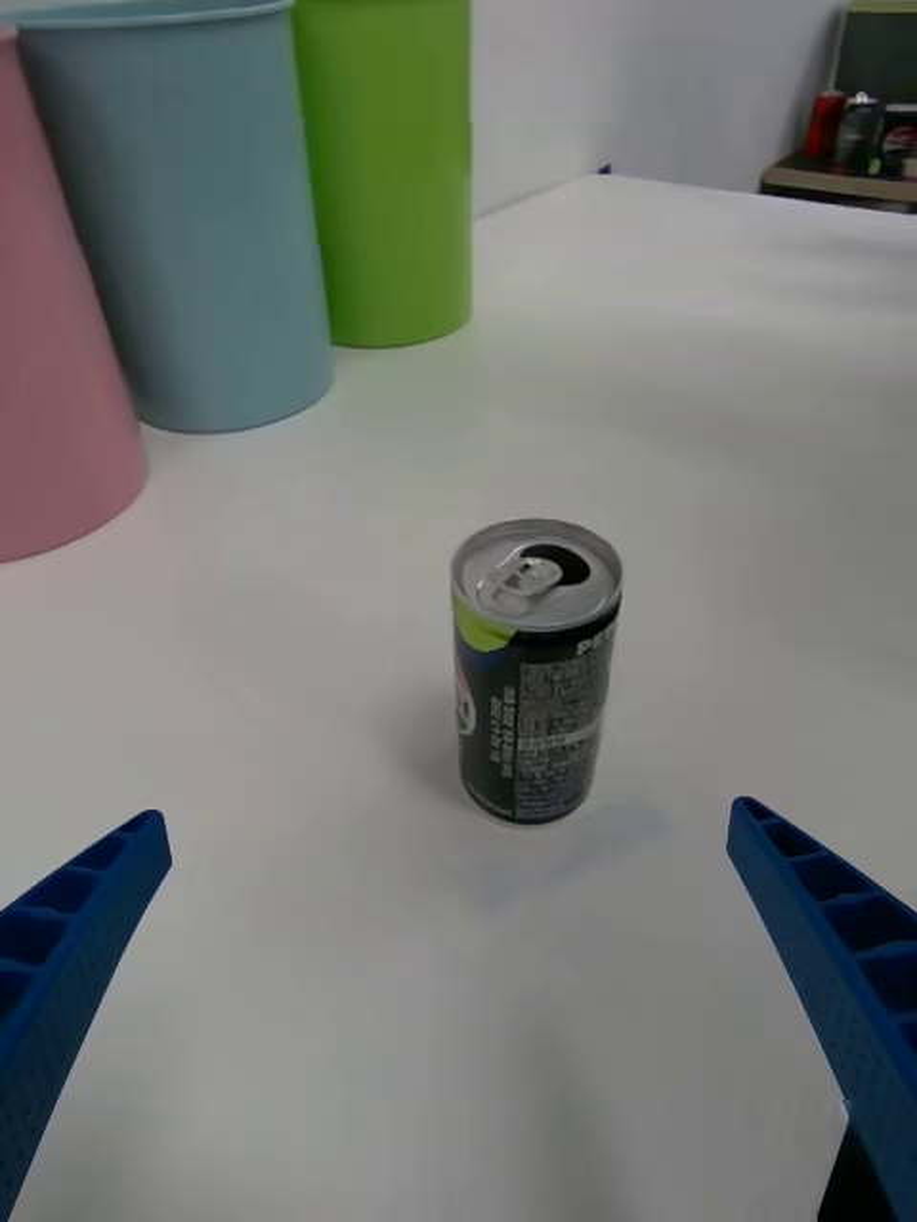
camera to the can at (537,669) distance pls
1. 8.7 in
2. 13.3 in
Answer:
1
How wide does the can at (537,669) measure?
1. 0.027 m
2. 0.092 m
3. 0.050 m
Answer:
3
